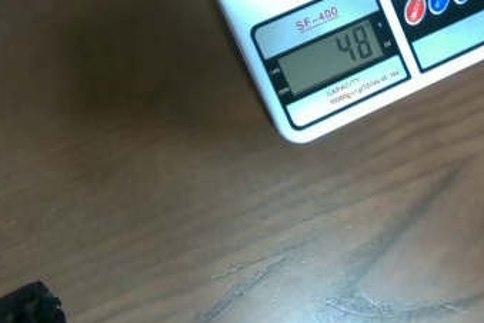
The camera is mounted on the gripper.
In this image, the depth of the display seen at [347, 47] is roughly 9.1 inches.
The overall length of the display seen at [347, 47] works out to 2.0 inches.
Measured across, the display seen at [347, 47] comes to 0.8 inches.
